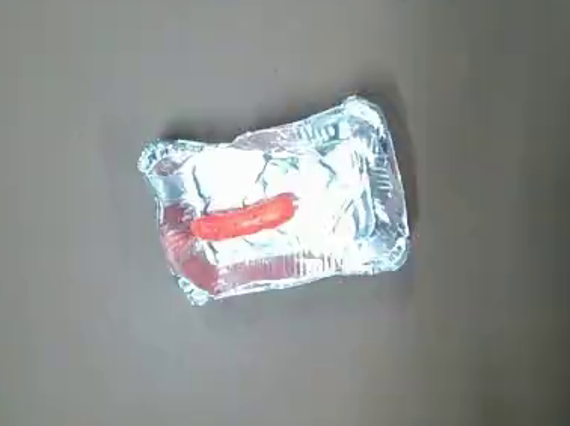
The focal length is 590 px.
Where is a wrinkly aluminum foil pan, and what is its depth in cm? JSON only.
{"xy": [374, 200], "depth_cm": 55.4}
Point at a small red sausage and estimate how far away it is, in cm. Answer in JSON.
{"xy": [243, 222], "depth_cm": 56.4}
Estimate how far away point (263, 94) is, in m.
0.542
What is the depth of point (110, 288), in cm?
59.6
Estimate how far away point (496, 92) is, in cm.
53.8
